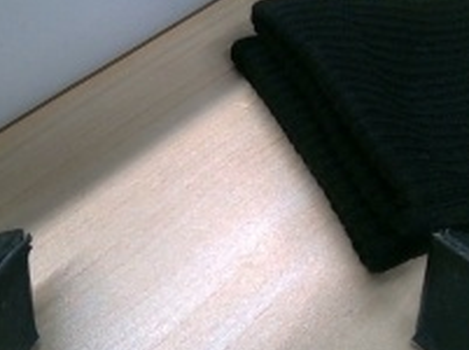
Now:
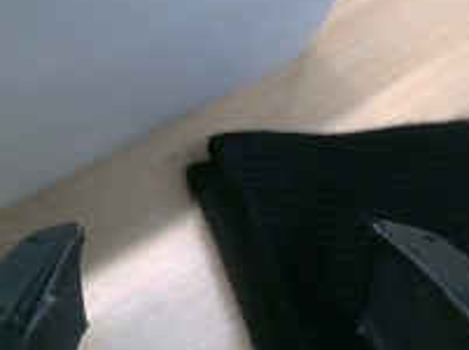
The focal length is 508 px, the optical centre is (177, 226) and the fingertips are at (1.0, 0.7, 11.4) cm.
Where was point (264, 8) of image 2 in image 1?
out of view
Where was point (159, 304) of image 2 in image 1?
[209, 182]
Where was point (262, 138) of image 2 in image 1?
out of view
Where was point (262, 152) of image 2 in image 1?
[320, 12]
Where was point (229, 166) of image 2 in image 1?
[276, 32]
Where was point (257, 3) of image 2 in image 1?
out of view
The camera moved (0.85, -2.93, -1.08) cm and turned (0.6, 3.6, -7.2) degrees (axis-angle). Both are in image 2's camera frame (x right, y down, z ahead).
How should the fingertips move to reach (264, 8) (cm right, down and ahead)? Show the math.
Match in image 1: out of view, so can't triangulate
Depth ≈ 13.1 cm
Right of the camera = (x - centre x) × depth / focal length = (264 - 177) × 13.1 / 508 = 2.2 cm
Down from the camera = (y - centre y) × depth / focal length = (8 - 226) × 13.1 / 508 = -5.6 cm
Offset = (right, down, depth) - fingertips = (2.2, -5.6, 13.1) - (1.0, 0.7, 11.4) = (1.2, -6.3, 1.7) cm
Between the fingers? no
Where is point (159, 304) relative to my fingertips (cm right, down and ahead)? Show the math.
Match in image 1: (209, 182)
Lens distortion: small
Without the rotation = (209, 182) rotated by (-0.6, -3.6, 7.2) degrees = (182, 190)
Shift in y = 190 - 304 = -114 px
Pixels from centre = 190 - 226 = -36 px
Depth = (focal length × move down - pixels from centre × move ahead) / shift = (508 × (-2.93) - (-36) × (-1.08)) / (-114) = (-1488.44 - 38.88) / (-114) = -1527.32 / (-114) = 13.4 cm
Right of the camera = (x - centre x) × depth / focal length = (159 - 177) × 13.4 / 508 = -0.5 cm
Down from the camera = (y - centre y) × depth / focal length = (304 - 226) × 13.4 / 508 = 2.1 cm
Offset = (right, down, depth) - fingertips = (-0.5, 2.1, 13.4) - (1.0, 0.7, 11.4) = (-1.5, 1.4, 2.0) cm
Between the fingers? no
